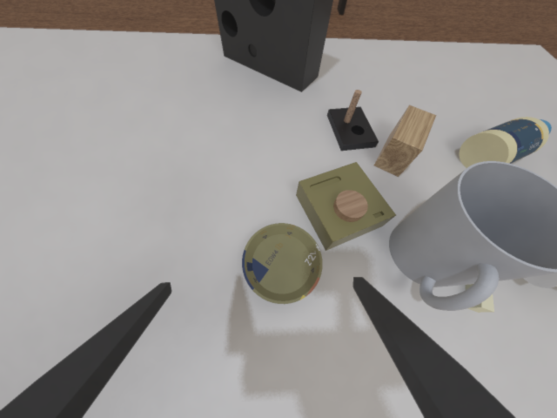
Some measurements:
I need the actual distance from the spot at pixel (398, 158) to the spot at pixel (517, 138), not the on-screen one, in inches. 5 inches
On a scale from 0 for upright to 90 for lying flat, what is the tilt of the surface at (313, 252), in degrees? 41°
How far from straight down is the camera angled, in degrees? 28°
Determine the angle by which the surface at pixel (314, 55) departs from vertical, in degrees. 0°
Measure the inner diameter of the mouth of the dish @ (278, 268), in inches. 3 inches
